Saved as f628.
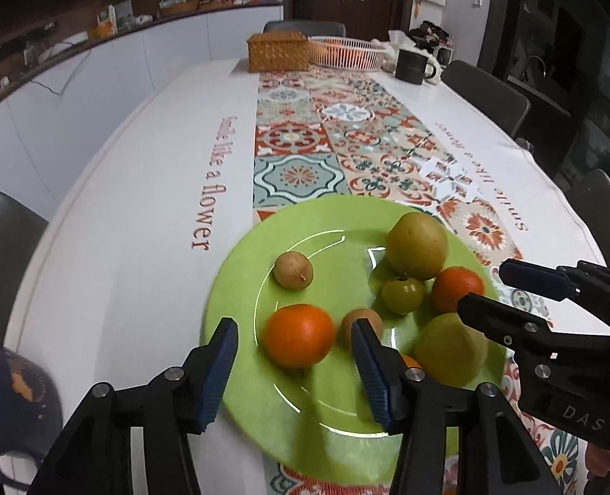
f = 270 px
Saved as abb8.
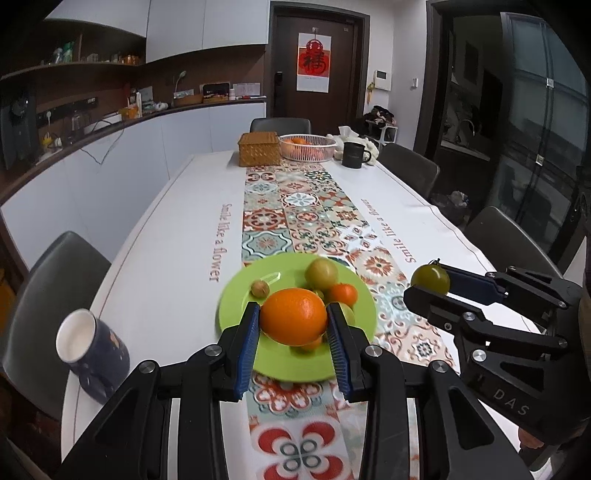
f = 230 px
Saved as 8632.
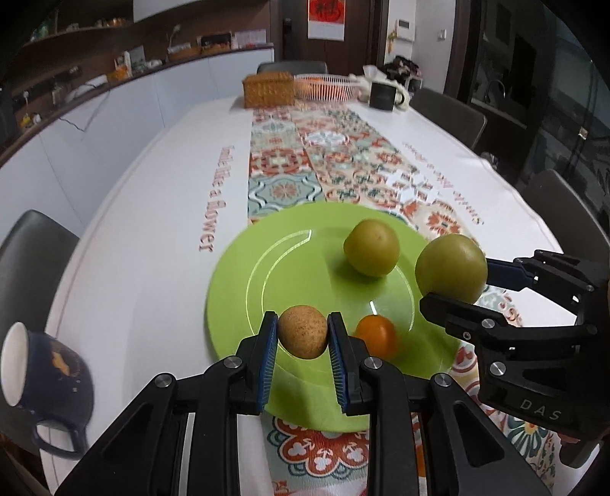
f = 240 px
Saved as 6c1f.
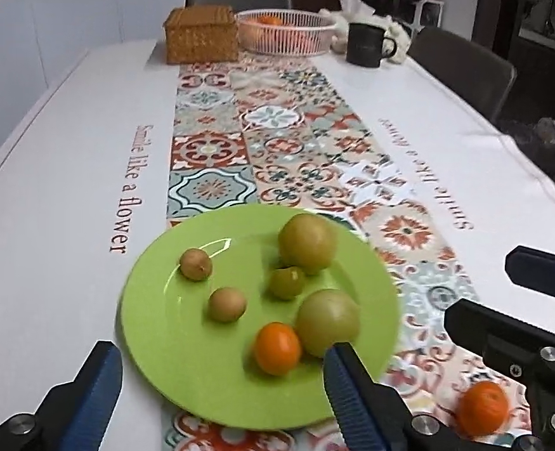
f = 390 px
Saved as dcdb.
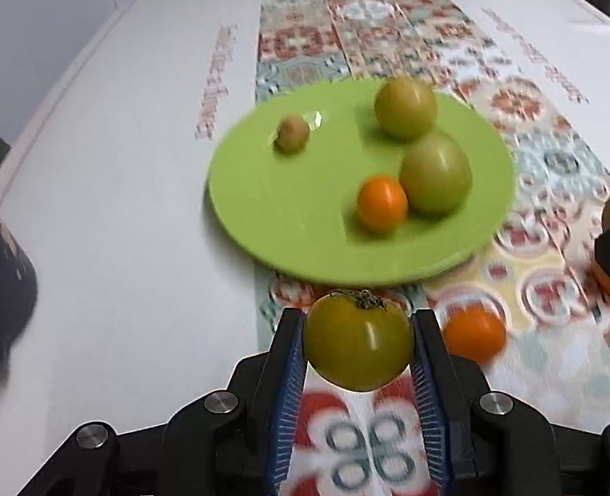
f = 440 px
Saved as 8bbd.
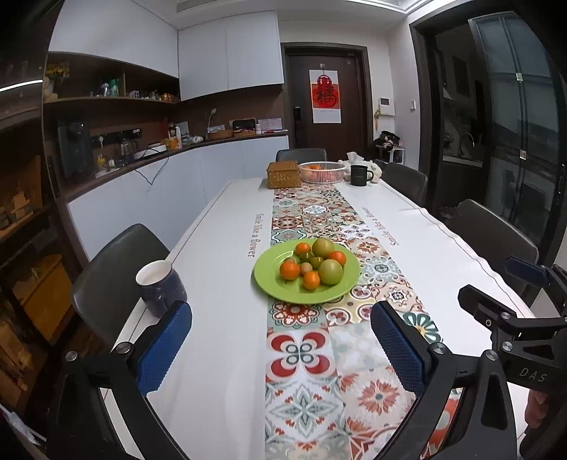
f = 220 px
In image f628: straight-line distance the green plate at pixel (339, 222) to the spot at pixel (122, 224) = 22.0 centimetres
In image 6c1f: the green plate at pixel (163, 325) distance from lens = 27.6 centimetres
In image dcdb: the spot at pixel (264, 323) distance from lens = 24.7 centimetres
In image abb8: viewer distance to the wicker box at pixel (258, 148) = 76.6 centimetres
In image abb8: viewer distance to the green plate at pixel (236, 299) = 31.1 centimetres
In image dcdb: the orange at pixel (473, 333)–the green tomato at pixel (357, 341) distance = 12.0 centimetres
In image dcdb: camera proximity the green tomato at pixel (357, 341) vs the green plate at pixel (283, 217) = the green tomato
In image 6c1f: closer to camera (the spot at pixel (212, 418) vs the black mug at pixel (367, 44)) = the spot at pixel (212, 418)
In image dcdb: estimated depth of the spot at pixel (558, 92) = 37.4 centimetres
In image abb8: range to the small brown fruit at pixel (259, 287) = 31.5 centimetres
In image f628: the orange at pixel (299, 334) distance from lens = 13.5 centimetres
